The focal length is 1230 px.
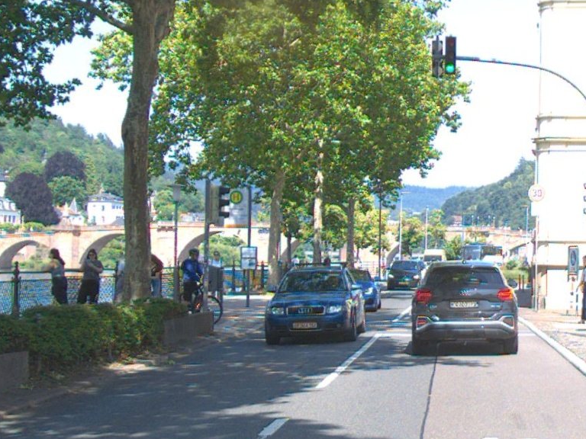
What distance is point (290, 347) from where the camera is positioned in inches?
894

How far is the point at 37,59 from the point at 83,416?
1171cm

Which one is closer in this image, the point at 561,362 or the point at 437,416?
the point at 437,416

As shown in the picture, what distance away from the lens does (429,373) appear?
16980mm

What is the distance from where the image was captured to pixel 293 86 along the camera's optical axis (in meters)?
45.6

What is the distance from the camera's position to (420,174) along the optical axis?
7591cm

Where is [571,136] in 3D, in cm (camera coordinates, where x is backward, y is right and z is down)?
(-4209, 964, -279)

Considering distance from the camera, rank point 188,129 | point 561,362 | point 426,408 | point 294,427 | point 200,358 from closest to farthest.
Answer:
point 294,427 → point 426,408 → point 561,362 → point 200,358 → point 188,129

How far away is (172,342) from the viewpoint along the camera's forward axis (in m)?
23.9

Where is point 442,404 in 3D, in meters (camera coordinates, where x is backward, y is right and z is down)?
(-13.11, 1.59, 1.89)

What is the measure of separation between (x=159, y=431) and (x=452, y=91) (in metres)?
36.2

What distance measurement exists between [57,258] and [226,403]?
16.5 meters

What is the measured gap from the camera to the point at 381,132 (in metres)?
52.0

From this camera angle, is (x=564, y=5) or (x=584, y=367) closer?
(x=584, y=367)

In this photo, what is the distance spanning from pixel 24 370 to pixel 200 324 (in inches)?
403

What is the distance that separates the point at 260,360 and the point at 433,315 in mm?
2914

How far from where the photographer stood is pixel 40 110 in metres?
27.9

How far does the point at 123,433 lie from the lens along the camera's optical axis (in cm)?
1183

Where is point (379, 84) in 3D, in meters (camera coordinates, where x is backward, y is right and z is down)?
(-44.89, 3.13, -4.66)

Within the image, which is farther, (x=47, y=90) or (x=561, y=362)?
(x=47, y=90)

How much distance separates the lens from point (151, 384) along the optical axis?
55.5ft

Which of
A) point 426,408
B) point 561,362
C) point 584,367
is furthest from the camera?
point 561,362

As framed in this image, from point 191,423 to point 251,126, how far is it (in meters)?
33.6
